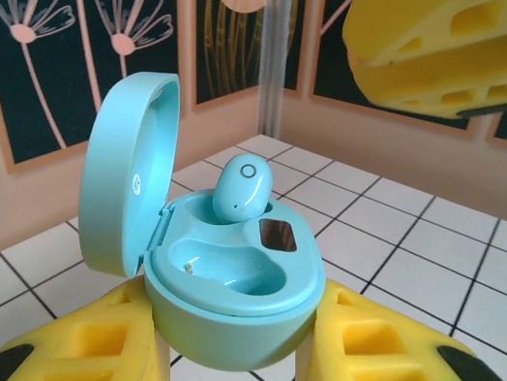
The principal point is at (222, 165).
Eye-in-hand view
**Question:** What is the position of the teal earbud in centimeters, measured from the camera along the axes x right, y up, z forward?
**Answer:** (0.5, -0.7, 9.9)

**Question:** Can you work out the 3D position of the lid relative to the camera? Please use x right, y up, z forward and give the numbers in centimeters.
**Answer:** (-1.5, 0.4, 6.3)

